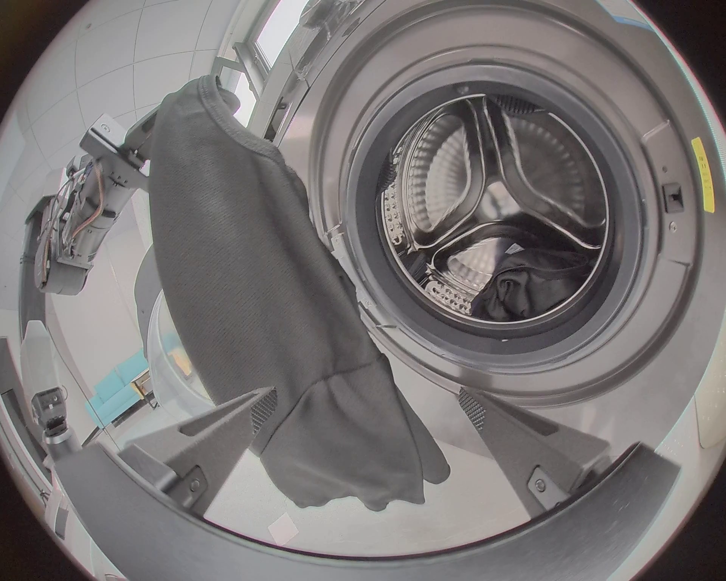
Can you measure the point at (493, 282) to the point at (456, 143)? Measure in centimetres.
About 32.3 centimeters
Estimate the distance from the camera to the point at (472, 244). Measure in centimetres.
About 43.0 centimeters
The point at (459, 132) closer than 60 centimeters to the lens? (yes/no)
Yes
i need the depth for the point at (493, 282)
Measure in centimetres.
About 25.7 centimeters
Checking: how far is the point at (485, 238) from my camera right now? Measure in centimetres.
About 39.8 centimeters
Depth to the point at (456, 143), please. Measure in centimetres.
About 34.5 centimeters
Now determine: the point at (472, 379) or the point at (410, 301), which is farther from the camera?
The point at (410, 301)
